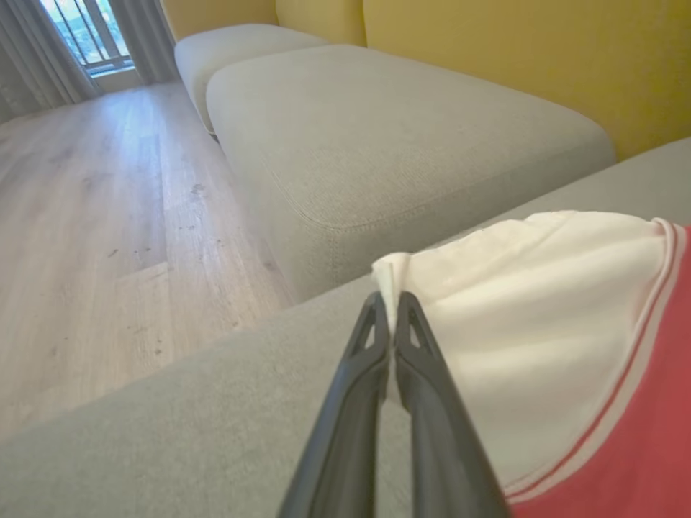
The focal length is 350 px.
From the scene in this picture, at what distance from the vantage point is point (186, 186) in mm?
1390

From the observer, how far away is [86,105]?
105.65 inches

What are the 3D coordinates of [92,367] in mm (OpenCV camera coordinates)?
(-524, 228, 773)

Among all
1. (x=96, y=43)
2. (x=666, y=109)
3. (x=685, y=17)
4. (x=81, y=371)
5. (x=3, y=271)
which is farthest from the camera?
(x=96, y=43)

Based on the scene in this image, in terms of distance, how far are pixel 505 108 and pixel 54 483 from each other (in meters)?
0.698

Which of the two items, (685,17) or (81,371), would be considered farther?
(81,371)

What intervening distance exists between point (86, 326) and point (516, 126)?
1006 millimetres

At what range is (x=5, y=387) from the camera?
2.530ft

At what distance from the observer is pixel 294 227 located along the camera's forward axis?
0.493m

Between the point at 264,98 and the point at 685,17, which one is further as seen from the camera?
the point at 264,98

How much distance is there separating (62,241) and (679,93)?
1.619 meters

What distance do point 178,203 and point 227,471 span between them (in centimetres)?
125.6

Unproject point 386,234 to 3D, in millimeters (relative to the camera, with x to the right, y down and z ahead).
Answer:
(51, -30, 433)

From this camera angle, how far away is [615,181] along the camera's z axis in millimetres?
360

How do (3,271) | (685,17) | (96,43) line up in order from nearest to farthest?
(685,17)
(3,271)
(96,43)

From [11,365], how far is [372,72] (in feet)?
3.436

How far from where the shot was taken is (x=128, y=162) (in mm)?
1671

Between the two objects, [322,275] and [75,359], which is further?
[75,359]

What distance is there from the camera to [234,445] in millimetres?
201

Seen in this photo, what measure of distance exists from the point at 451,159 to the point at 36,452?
502 mm

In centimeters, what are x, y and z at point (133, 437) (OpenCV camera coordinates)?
(-13.0, 11.0, 22.3)

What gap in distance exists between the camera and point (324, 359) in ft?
0.778

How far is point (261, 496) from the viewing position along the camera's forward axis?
173mm
